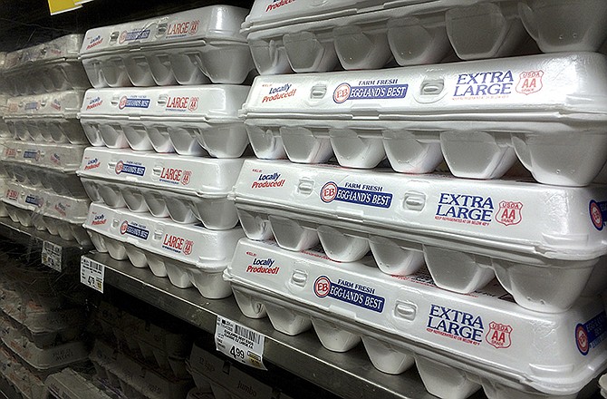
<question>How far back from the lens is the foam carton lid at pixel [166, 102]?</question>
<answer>1.159 m</answer>
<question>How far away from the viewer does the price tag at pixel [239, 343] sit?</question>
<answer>1.019 m</answer>
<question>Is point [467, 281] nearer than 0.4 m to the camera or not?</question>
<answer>no</answer>
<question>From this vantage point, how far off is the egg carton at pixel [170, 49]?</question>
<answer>1.144 m</answer>
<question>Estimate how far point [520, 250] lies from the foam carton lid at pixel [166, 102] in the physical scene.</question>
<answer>0.567 m</answer>
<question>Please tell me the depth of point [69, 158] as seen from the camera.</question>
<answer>1.403 m</answer>
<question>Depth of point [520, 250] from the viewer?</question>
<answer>0.810 m</answer>
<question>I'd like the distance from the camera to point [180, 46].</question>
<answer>1.128 m</answer>
